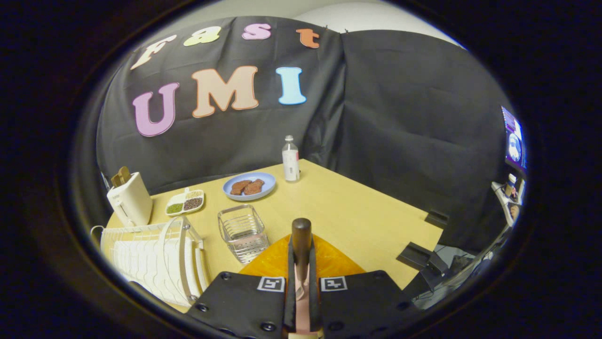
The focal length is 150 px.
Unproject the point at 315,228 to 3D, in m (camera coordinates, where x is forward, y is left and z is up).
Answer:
(0.391, -0.032, -0.162)

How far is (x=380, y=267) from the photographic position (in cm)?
24.0

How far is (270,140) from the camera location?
2.938 ft

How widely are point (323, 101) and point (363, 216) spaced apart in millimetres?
927

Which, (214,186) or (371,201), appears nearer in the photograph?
(371,201)

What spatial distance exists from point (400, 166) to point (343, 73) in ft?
2.93

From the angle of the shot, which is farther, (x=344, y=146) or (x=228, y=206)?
(x=344, y=146)

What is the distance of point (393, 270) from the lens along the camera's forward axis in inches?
8.68

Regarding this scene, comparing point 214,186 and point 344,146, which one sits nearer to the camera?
point 214,186

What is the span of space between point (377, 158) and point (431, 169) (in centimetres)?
37.1

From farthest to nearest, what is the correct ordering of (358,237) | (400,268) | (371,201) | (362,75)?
(362,75), (371,201), (358,237), (400,268)

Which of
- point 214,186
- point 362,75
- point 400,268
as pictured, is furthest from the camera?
point 362,75

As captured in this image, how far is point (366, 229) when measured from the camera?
1.201 feet

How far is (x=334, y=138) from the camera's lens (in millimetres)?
1101

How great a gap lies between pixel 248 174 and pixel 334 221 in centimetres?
45.2

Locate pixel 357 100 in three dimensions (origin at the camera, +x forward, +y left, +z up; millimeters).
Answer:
(916, -377, 604)

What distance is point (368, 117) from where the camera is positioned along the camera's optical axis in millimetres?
894

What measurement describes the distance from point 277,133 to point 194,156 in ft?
1.72

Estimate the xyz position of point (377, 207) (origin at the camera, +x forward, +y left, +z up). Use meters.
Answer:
(0.437, -0.231, -0.114)

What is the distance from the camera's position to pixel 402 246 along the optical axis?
0.919ft

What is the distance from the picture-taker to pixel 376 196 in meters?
0.49

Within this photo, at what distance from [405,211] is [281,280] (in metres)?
0.47

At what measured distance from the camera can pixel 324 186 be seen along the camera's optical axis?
1.941 ft
